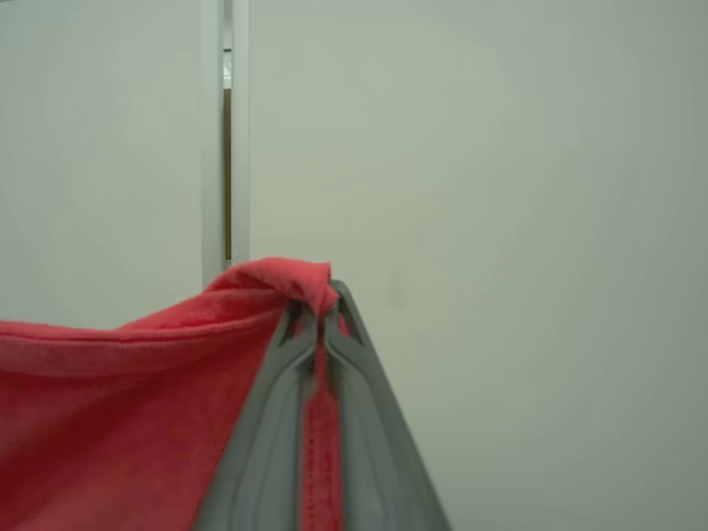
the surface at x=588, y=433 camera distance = 625 millimetres
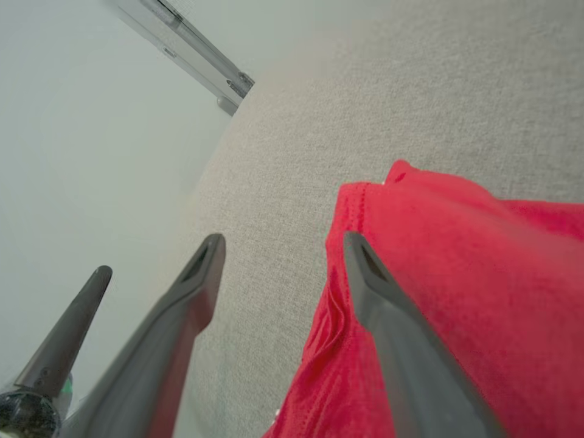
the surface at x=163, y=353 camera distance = 65 millimetres
